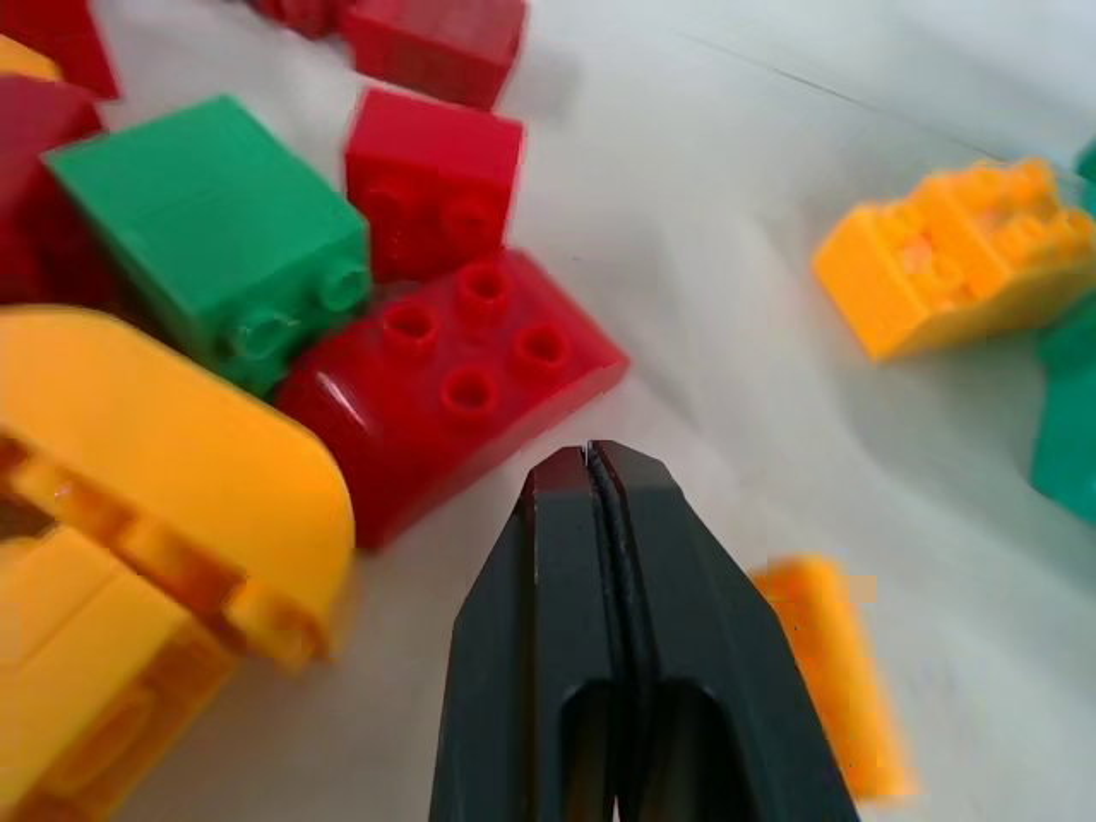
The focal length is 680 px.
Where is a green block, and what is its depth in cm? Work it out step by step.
Location: (214, 214)
Opposite edges: (133, 128), (319, 334)
Size in the image = sqrt((319 - 133)^2 + (334 - 128)^2) = 278 px
Real size ≈ 4.2 cm
Distance = focal length * real size / size in the image = 680 * 4.2 / 278 = 10.3 cm
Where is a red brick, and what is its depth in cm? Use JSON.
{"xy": [447, 386], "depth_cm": 10.7}
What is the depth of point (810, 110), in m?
0.206
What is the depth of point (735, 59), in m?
0.209
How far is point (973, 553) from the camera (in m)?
0.139
